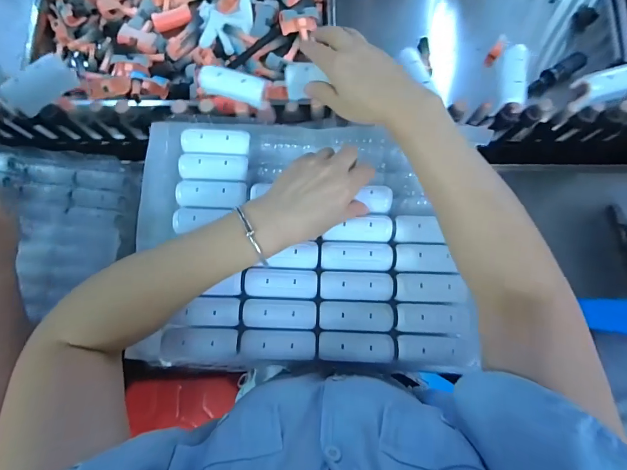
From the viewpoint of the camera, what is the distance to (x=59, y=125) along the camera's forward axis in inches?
20.69

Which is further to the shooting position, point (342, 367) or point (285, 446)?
point (342, 367)

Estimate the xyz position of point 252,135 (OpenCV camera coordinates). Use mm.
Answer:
(-69, -113, 401)

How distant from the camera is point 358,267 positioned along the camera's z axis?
376mm

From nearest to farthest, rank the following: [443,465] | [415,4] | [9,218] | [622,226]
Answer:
[443,465]
[9,218]
[622,226]
[415,4]

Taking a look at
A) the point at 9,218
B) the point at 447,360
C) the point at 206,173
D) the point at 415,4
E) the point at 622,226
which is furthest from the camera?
the point at 415,4

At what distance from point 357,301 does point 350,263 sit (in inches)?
1.59

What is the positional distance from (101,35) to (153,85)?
0.163m

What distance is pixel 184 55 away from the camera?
69.1 centimetres

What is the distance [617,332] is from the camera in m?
0.606

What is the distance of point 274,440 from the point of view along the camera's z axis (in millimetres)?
260

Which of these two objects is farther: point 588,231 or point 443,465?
point 588,231

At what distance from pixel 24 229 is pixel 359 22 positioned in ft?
3.176

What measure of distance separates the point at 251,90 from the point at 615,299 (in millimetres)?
706

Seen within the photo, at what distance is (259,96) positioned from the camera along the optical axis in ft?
1.382

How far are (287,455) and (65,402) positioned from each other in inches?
6.18

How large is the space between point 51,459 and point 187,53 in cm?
68.9

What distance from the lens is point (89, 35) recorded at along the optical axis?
27.39 inches

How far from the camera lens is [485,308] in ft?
1.033

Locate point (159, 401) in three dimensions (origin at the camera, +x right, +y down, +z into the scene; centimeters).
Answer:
(-32.2, 34.8, 73.5)

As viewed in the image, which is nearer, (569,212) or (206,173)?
(206,173)

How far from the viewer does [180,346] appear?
347 millimetres

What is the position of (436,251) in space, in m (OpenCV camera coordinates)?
(0.129, 0.017, 0.374)
